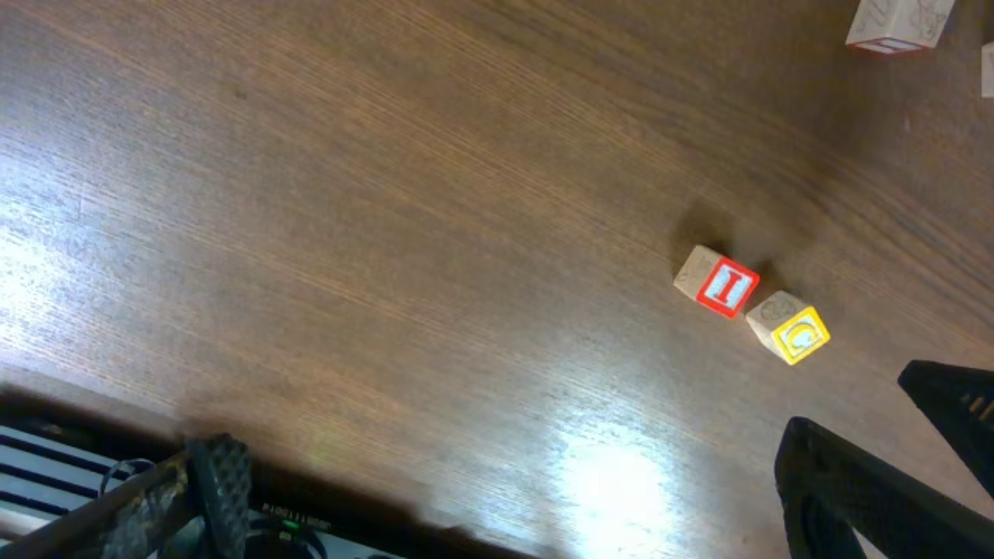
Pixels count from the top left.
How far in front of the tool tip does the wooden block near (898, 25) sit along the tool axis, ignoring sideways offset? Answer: About 21.9 cm along the axis.
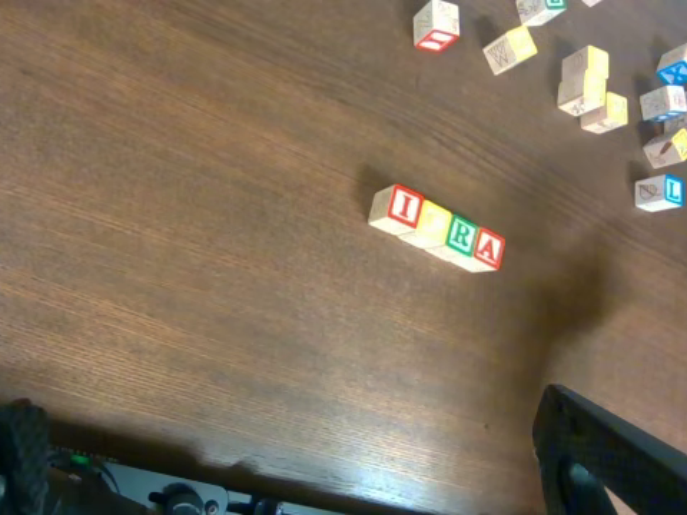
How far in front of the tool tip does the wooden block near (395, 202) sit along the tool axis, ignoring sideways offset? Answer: About 29.0 cm along the axis.
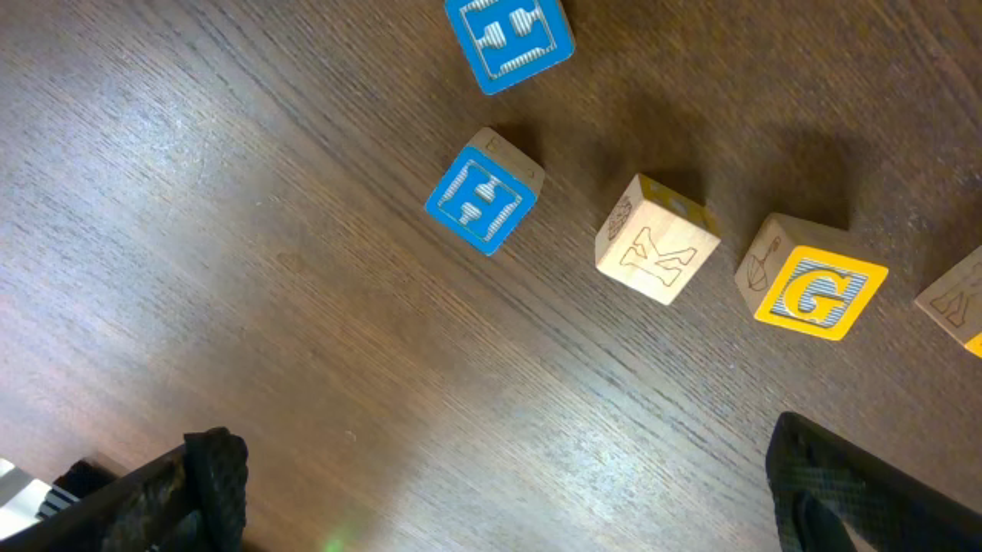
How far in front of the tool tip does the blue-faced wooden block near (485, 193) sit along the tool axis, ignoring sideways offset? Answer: About 9.2 cm along the axis.
